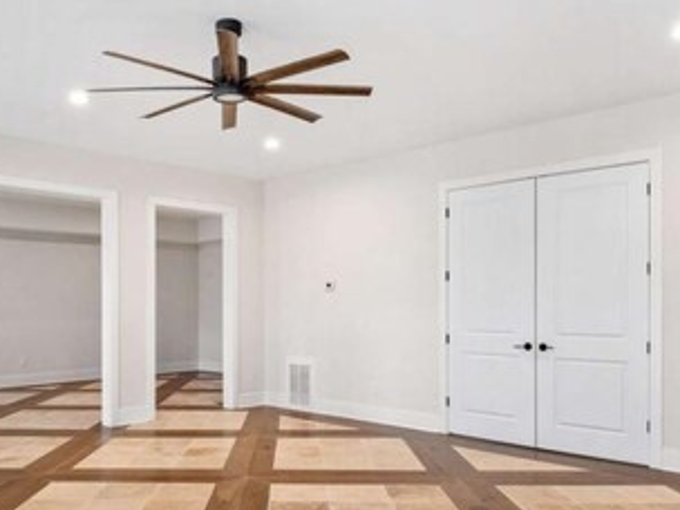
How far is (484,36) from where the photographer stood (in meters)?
3.54

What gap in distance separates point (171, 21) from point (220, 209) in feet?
12.5

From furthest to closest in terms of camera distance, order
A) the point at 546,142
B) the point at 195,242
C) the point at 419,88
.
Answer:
the point at 195,242, the point at 546,142, the point at 419,88

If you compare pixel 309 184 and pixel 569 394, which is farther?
pixel 309 184

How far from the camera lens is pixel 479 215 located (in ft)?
18.1

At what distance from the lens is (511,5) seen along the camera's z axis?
3.18m

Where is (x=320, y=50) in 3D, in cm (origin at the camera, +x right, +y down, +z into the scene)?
(-14, -125, 357)

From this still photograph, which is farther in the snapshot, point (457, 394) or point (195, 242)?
point (195, 242)

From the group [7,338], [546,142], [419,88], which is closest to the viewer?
[419,88]

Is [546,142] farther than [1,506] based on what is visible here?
Yes

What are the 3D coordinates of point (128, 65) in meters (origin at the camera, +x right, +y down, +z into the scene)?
(-1.44, -1.26, 3.72)

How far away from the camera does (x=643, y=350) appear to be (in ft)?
15.1

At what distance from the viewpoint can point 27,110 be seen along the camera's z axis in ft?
14.8

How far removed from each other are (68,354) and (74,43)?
6730 millimetres

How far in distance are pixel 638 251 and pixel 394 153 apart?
8.33 feet

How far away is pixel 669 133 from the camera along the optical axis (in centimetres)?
465

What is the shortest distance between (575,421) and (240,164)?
431 centimetres

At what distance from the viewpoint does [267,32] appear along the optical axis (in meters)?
3.32

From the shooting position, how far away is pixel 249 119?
485 centimetres

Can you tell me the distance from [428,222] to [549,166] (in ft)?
4.08

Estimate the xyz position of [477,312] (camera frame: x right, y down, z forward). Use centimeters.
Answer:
(128, 57, 546)

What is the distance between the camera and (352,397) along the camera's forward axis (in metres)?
6.26

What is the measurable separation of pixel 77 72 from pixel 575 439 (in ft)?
16.0
